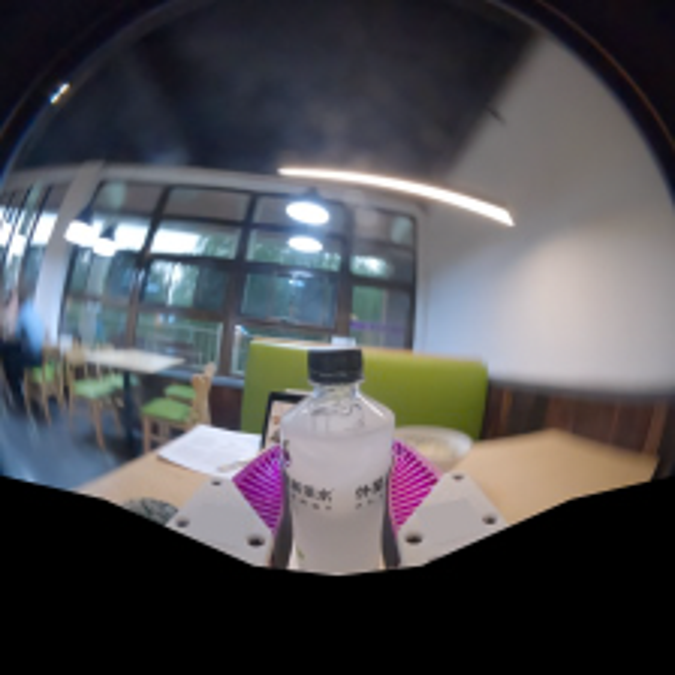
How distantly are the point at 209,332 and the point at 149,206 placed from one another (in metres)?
2.015

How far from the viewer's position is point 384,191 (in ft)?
10.505

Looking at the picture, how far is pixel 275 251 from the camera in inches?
122.77

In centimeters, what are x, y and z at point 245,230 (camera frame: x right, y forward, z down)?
(-119.4, 302.3, -134.6)

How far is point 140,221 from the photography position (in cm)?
246.7

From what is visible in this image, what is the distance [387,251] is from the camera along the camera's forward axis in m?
3.387

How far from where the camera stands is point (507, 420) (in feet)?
3.400

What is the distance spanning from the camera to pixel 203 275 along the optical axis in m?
2.884

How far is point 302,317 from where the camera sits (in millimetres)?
3182

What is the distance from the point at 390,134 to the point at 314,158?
0.946 m

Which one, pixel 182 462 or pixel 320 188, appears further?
pixel 320 188

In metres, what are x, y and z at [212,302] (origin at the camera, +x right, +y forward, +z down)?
(-1.539, 2.926, -0.403)

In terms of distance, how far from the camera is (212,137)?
6.608ft

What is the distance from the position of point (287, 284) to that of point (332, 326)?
0.763 meters

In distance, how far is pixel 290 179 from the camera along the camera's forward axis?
3.040m

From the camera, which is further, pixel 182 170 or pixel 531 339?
pixel 182 170

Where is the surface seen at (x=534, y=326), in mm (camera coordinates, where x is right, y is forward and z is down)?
(1140, 1217, -53)

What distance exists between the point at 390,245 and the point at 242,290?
6.650 ft

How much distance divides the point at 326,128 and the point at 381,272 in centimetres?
195.8

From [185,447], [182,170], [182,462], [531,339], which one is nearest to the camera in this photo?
[182,462]

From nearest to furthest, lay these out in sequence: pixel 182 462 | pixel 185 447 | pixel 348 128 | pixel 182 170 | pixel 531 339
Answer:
pixel 182 462 → pixel 185 447 → pixel 531 339 → pixel 348 128 → pixel 182 170

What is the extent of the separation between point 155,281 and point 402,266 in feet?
10.731
